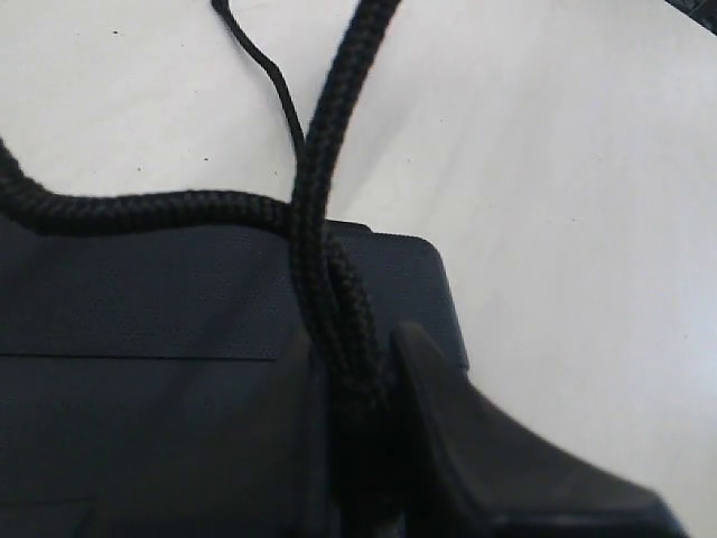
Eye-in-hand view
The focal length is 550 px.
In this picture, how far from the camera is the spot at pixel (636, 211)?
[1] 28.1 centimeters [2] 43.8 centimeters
[2] 43.8 centimeters
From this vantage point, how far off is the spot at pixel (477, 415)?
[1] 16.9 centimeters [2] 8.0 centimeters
[2] 8.0 centimeters
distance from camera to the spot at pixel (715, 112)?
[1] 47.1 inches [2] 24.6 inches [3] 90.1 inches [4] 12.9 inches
[2] 24.6 inches
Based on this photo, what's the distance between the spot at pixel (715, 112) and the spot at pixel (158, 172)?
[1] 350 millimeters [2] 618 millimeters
[2] 618 millimeters
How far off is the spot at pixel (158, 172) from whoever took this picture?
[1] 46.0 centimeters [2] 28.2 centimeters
[2] 28.2 centimeters
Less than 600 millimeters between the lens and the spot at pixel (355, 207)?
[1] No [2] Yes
[2] Yes
